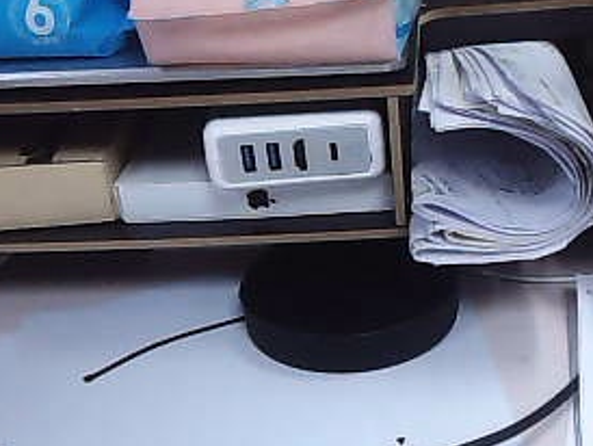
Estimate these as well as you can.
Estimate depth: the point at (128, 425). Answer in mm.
Roughly 390 mm.

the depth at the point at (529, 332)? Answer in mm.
About 417 mm from the camera.

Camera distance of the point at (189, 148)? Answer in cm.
Maybe 46.7 cm.

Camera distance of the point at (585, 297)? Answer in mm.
The depth is 431 mm.

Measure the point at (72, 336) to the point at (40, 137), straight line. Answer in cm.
I get 9.3 cm.

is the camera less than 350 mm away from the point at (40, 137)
No.

